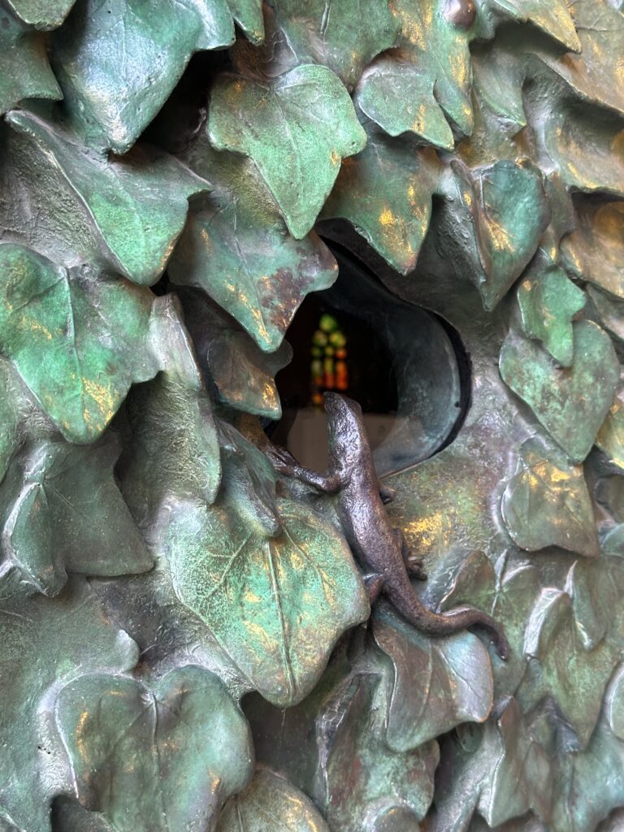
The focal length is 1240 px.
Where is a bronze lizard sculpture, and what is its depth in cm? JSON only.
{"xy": [377, 525], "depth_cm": 59.3}
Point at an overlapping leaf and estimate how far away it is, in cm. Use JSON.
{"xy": [268, 590], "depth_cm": 53.1}
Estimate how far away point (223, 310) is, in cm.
54.9
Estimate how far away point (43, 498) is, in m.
0.50
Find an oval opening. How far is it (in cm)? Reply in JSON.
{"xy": [372, 372], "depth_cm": 67.8}
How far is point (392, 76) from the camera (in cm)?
58.7
